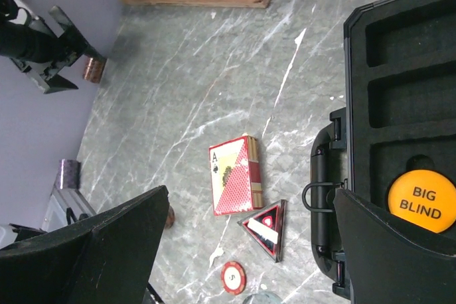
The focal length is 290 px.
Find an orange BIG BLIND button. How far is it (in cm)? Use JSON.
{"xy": [423, 198], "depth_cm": 21.7}
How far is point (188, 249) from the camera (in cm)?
41.6
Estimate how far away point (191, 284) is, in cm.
40.5
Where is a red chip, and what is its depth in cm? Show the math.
Location: (233, 275)
Endpoints: (233, 261), (233, 294)
Size in pixels = 294 - 261 = 33 px
Real size: about 3.9 cm
Distance = focal length * real size / size in pixels = 290 * 3.9 / 33 = 34.3 cm
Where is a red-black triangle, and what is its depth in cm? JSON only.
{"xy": [269, 216], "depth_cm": 33.3}
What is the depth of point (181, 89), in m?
0.474
